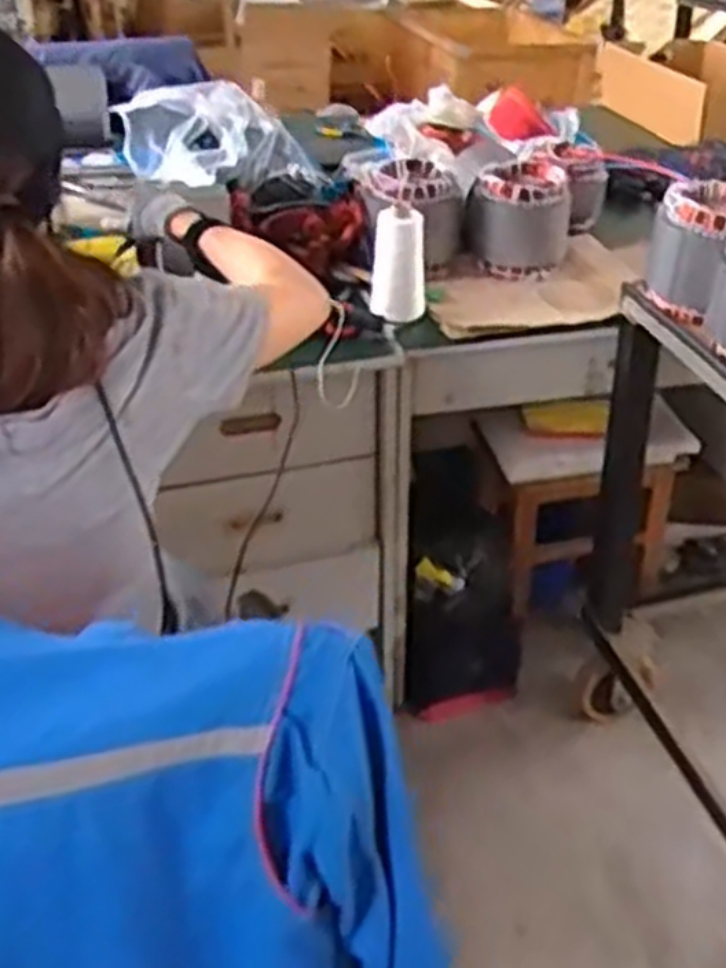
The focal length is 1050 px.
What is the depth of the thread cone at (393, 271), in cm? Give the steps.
Endpoints: (397, 205), (397, 325)
True size ≈ 17.8 cm
Apparent size = 325 − 205 = 120 px
Distance = focal length × true size ÷ apparent size = 1050 × 17.8 ÷ 120 = 155.8 cm
